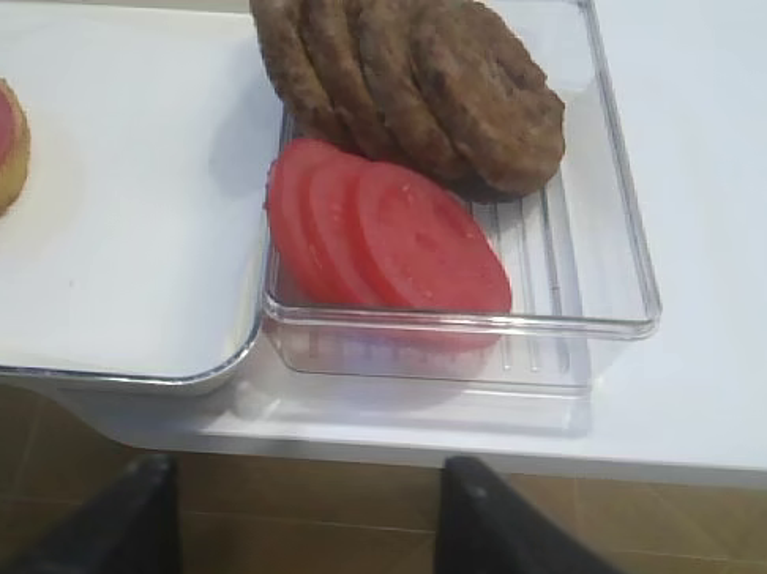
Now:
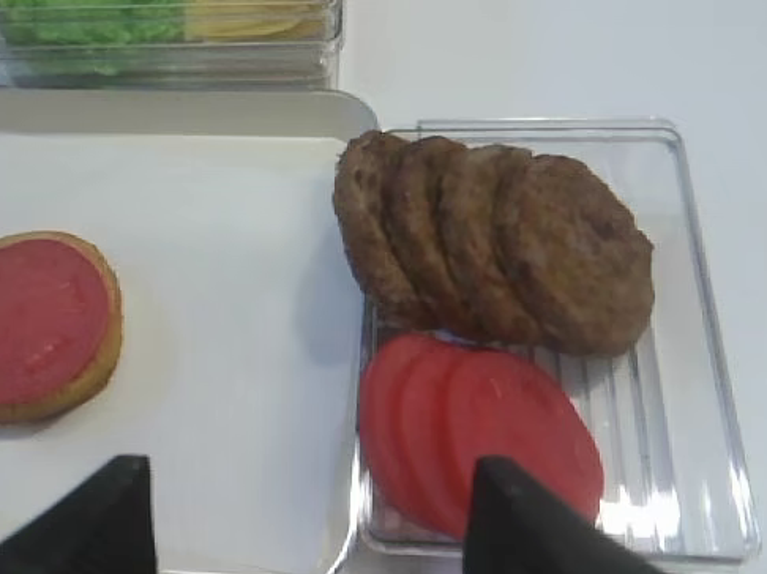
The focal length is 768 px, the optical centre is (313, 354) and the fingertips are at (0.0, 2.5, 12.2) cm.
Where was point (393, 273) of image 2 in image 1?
[308, 75]
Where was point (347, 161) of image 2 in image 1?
out of view
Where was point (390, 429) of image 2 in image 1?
[299, 208]
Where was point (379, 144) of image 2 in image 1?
out of view
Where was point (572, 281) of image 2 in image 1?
[484, 102]
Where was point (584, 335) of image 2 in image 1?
[495, 152]
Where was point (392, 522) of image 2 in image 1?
[297, 297]
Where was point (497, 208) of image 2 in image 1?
[414, 30]
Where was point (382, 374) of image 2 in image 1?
[293, 162]
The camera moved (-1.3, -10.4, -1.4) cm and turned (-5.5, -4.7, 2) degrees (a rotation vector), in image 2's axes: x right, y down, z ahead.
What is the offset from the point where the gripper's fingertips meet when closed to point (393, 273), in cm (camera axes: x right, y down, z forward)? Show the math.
Match in image 1: (308, 75)
Lens distortion: small
With the camera's turn undone = (308, 75) rotated by (5.5, 4.7, -2) degrees = (361, -13)
Parallax in y = -13 - 273 = -286 px
Pixels from centre = -13 - 354 = -367 px
Depth = (focal length · move down - pixels from centre · move ahead) / parallax = (768 · (-10.4) - (-367) · (-1.4)) / (-286) = (-7987.2 - 513.8) / (-286) = -8501 / (-286) = 29.7 cm
Right of the camera = (x - centre x) · depth / focal length = (393 - 313) · 29.7 / 768 = 3.1 cm
Down from the camera = (y - centre y) · depth / focal length = (273 - 354) · 29.7 / 768 = -3.1 cm
From the fingertips = (right, down, depth) - fingertips = (3.1, -3.1, 29.7) - (0.0, 2.5, 12.2) = (3.1, -5.6, 17.5) cm
Between the fingers? no
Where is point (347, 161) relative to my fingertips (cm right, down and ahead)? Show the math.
Match in image 1: out of view, so can't triangulate
Depth by eye ≈ 31.0 cm
Right of the camera = (x - centre x) · depth / focal length = (347 - 313) · 31.0 / 768 = 1.4 cm
Down from the camera = (y - centre y) · depth / focal length = (161 - 354) · 31.0 / 768 = -7.8 cm
From the fingertips = (right, down, depth) - fingertips = (1.4, -7.8, 31.0) - (0.0, 2.5, 12.2) = (1.4, -10.3, 18.8) cm
Between the fingers? no
